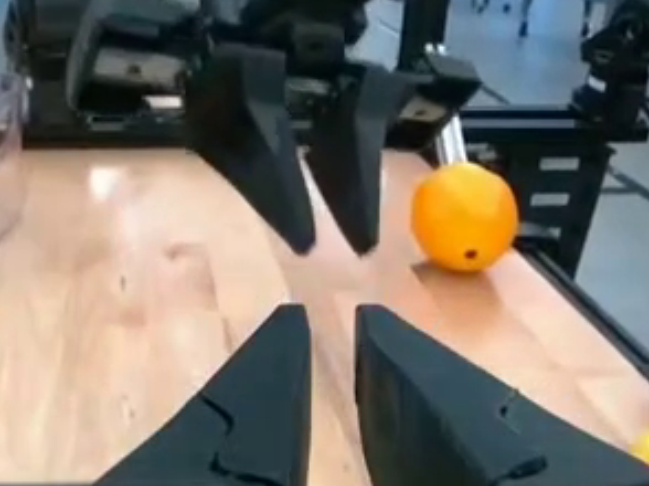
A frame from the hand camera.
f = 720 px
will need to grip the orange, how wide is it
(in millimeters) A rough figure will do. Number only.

73

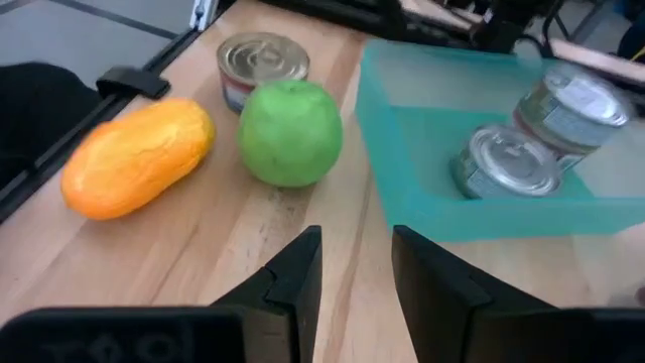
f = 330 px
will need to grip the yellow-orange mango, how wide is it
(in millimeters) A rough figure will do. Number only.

56

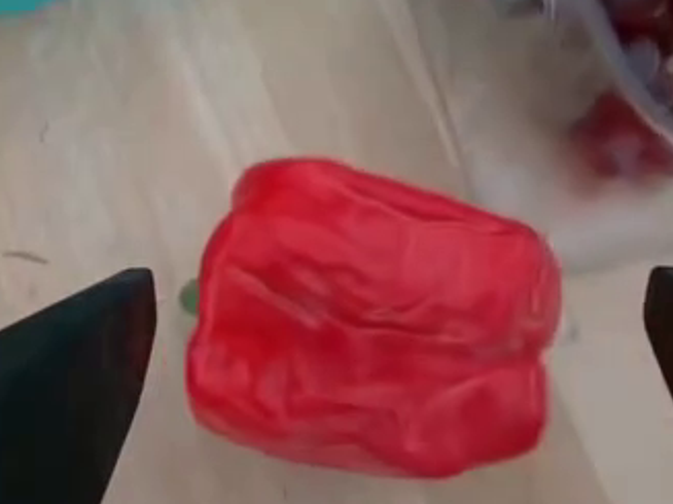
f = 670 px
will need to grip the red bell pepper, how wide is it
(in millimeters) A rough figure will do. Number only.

69

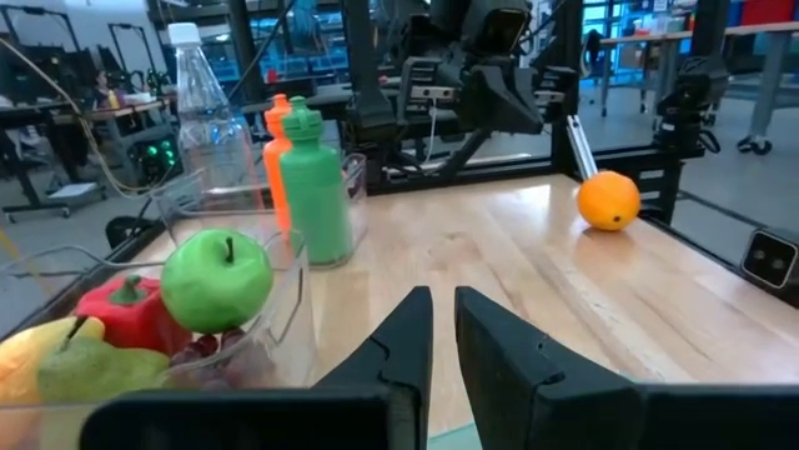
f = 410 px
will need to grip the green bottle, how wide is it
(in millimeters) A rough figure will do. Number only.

70

